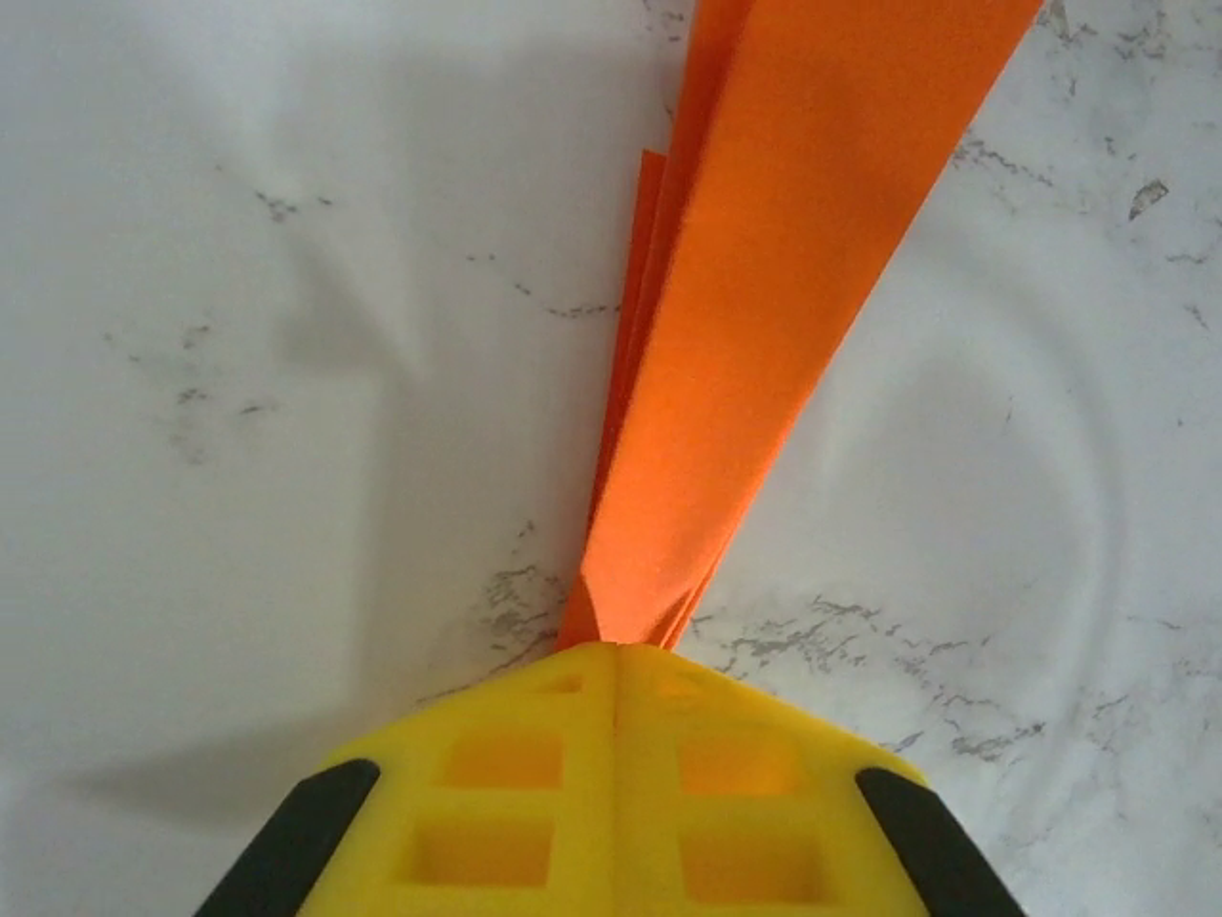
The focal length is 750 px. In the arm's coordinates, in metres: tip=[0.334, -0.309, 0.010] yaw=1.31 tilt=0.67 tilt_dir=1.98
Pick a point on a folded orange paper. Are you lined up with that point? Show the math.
Folded orange paper: at (764, 325)
Spot straight below the gripper: (615, 688)
Error right in the image ≈ 0.020 m
Error up in the image ≈ 0.046 m
Image right, in the arm's axes = (cos(yaw), sin(yaw)) = (cos(1.31), sin(1.31)) = (0.258, 0.966)
Image up, in the arm's axes = (-sin(yaw), cos(yaw)) = (-0.966, 0.258)
Move = error right × image right + error up × image up = 0.020 × (0.258, 0.966) + 0.046 × (-0.966, 0.258) = (-0.039, 0.031) m
New position = tip + move = (0.334, -0.309) + (-0.039, 0.031) = (0.295, -0.278) m
Distance to move = √((-0.039)² + 0.031²) = 0.050 m
Lined up (within 0.02 m)? 0.050 ≥ 0.02, so no
